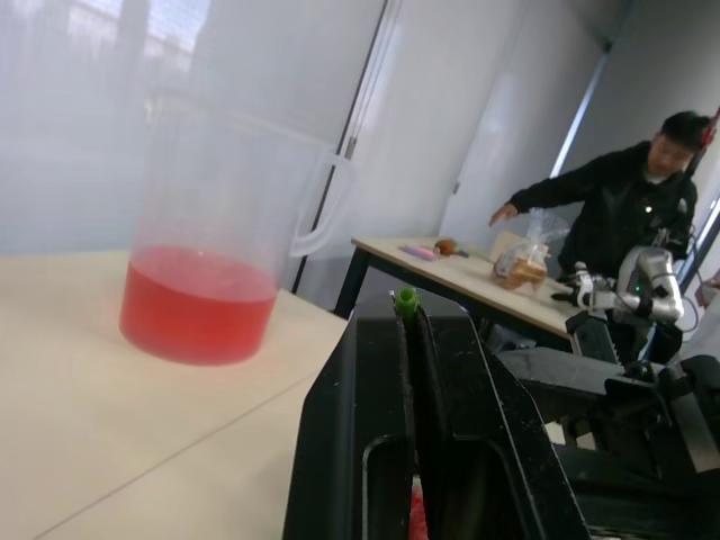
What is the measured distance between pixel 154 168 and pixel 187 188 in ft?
0.141

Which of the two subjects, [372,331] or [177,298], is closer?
[372,331]

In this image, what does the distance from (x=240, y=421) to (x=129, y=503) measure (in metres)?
0.127

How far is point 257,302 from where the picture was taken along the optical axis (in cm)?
50.3

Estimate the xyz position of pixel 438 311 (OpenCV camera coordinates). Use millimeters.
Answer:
(13, 7, 77)

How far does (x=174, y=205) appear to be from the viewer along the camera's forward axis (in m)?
0.437

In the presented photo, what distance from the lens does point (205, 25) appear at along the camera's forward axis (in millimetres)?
833

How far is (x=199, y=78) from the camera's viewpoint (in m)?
0.868

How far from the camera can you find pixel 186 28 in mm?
806

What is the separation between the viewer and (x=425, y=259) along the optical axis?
4.819ft

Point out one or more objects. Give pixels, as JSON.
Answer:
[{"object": "person", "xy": [630, 190]}]

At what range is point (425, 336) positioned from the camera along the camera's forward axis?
2.82 inches

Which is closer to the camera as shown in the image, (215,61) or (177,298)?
(177,298)

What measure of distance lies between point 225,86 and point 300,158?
558 millimetres

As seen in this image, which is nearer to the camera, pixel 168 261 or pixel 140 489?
pixel 140 489

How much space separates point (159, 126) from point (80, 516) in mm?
340

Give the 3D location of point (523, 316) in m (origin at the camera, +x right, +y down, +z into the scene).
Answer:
(0.433, 0.121, 1.184)

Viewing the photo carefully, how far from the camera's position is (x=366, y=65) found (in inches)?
50.45
